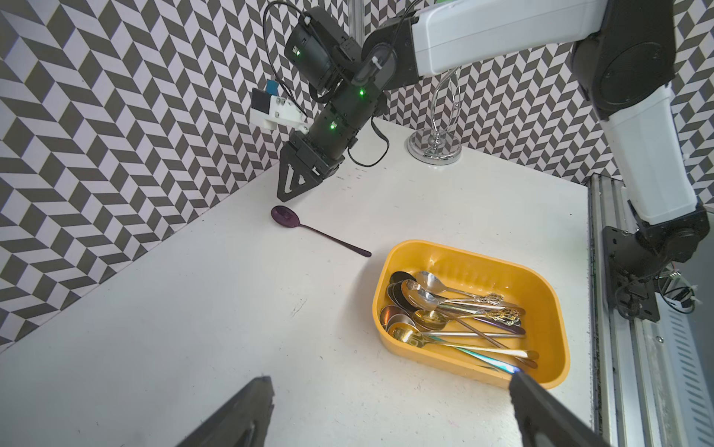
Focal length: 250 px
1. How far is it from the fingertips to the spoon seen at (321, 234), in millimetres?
From the end effector fingertips to the spoon seen at (321, 234) it is 398 mm.
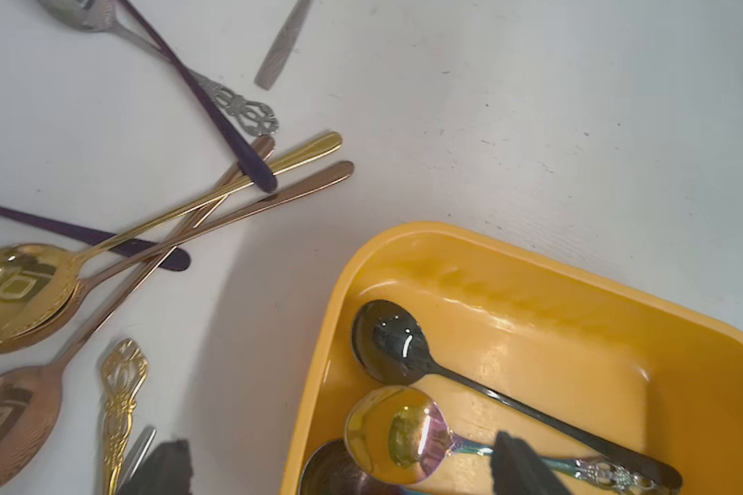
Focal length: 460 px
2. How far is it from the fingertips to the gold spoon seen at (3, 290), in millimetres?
From the end effector fingertips to the gold spoon seen at (3, 290) it is 186 mm.
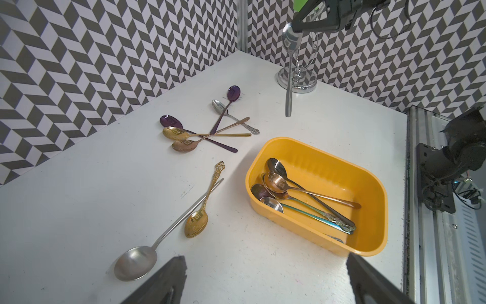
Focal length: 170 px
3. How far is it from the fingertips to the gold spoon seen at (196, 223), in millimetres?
From the end effector fingertips to the gold spoon seen at (196, 223) it is 231 mm.
